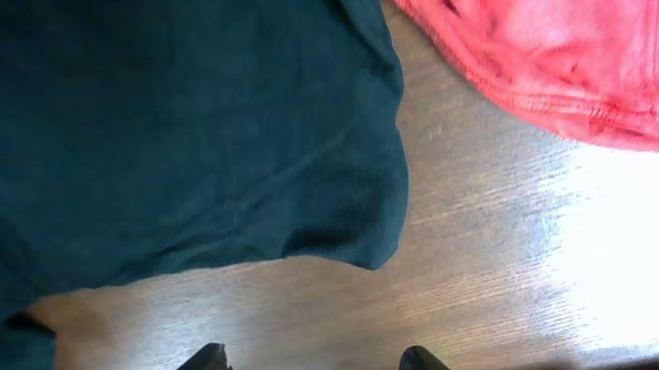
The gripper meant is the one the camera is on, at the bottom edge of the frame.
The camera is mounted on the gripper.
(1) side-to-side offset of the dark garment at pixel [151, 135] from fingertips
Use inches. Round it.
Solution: left 4in
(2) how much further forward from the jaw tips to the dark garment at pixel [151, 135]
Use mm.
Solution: 172mm
